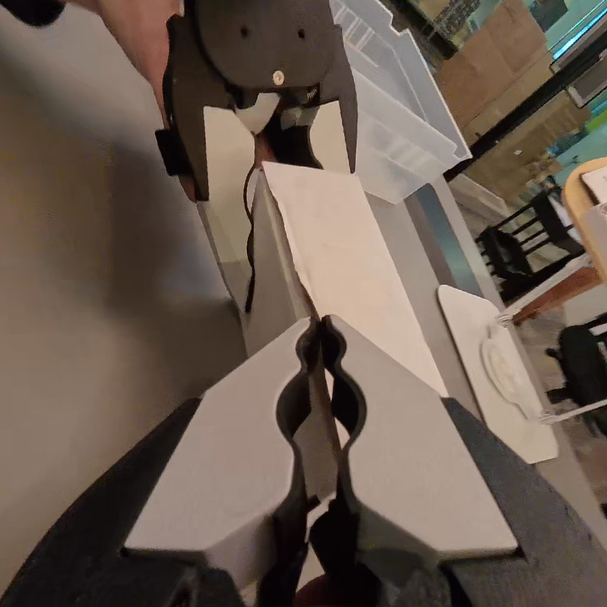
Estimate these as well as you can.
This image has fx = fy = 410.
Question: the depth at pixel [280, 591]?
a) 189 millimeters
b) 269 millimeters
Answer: a

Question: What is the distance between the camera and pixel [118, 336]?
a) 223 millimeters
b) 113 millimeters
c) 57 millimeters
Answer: a

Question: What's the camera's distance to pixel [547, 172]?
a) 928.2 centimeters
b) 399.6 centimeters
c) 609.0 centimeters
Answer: b

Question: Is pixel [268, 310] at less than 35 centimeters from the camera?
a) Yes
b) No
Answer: a

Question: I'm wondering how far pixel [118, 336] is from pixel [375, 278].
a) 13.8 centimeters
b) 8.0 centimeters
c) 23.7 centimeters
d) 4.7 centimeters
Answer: a

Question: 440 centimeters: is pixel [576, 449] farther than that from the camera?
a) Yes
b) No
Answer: b

